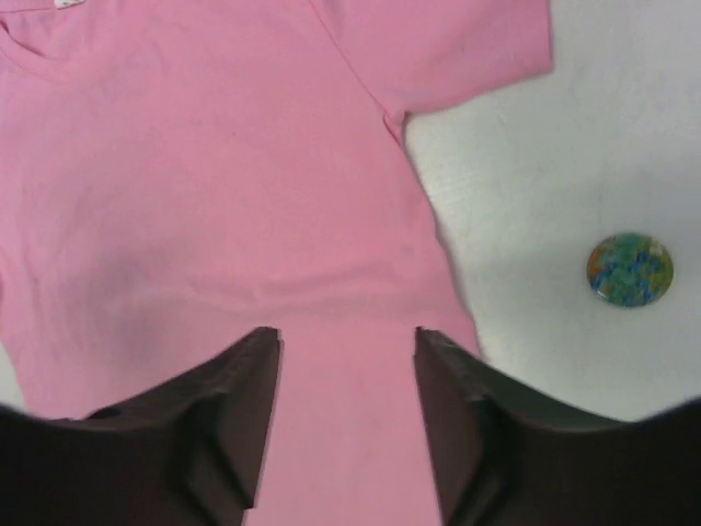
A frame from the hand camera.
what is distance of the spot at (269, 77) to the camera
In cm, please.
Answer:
30.9 cm
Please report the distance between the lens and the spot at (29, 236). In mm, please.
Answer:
410 mm
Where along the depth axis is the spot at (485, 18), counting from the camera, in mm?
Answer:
256 mm
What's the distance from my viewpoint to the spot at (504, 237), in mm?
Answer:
273 mm
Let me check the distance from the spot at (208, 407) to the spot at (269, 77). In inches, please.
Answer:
11.2 in
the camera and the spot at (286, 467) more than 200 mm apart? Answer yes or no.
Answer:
yes
